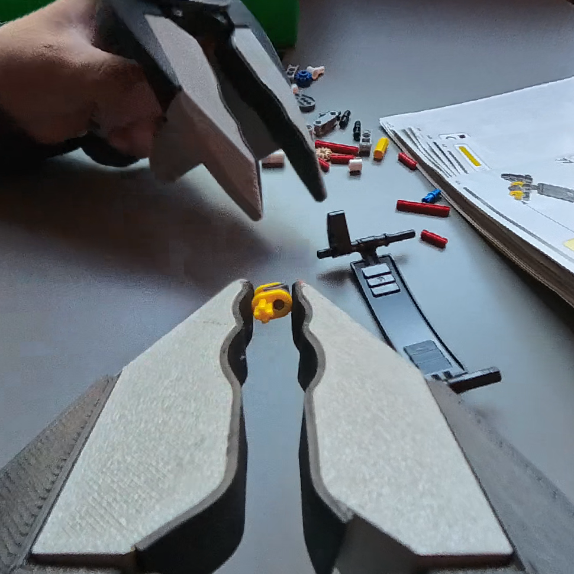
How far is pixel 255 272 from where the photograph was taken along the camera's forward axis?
26.7 centimetres

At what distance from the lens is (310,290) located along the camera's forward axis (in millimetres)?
129

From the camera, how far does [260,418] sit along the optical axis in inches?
8.12

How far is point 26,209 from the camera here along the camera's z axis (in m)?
0.309

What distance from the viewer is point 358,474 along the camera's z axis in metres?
0.073

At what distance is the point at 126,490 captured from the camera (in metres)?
0.069

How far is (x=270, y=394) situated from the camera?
214mm

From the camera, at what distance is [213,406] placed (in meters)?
0.086
